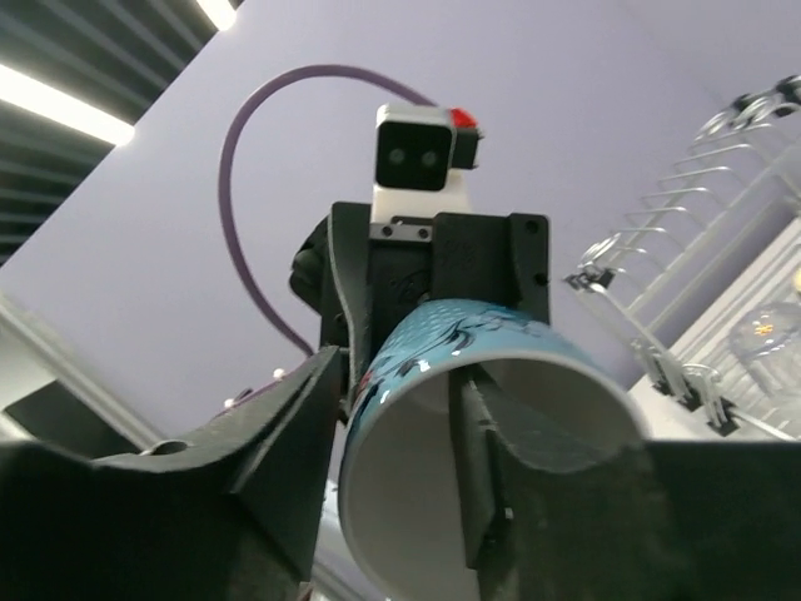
Need depth of the blue mug from the camera. Measure in centimeters.
Answer: around 15.2 cm
For alignment with the blue mug, what lateral step should the arm take? Measure in centimeters.
Answer: right: 0.2 cm
